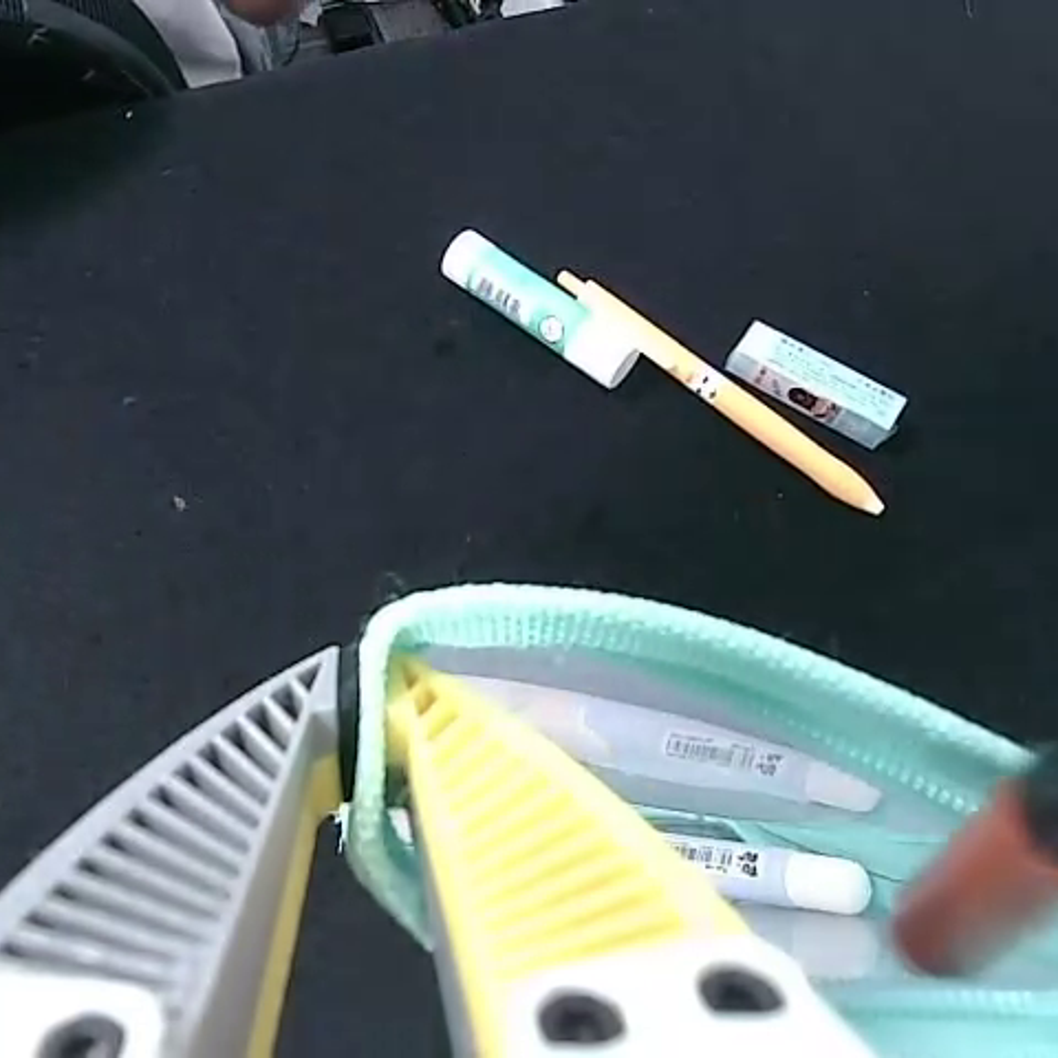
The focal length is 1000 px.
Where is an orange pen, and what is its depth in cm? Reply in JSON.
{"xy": [724, 402], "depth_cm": 29.9}
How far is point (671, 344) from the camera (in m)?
0.300
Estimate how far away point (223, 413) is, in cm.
30.1
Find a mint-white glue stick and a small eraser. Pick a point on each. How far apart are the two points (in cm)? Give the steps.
Mint-white glue stick: at (541, 309), depth ≈ 30.1 cm
Small eraser: at (812, 382), depth ≈ 29.7 cm
Offset across the image ≈ 8.3 cm
Depth offset = 30.1 − 29.7 = 0.4 cm
Total distance = √(offset across the image² + depth offset²) = √(8.3² + 0.4²) = 8.3 cm
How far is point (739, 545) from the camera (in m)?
0.290
